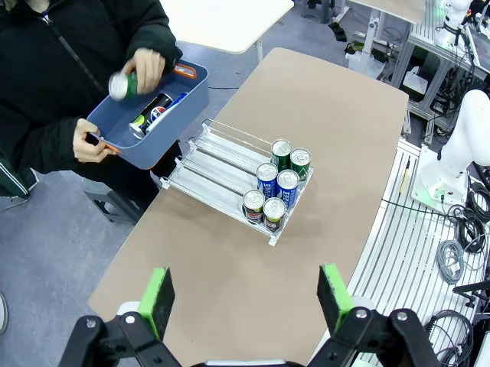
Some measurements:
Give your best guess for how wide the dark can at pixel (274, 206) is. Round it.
5 cm
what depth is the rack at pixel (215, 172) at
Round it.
82 cm
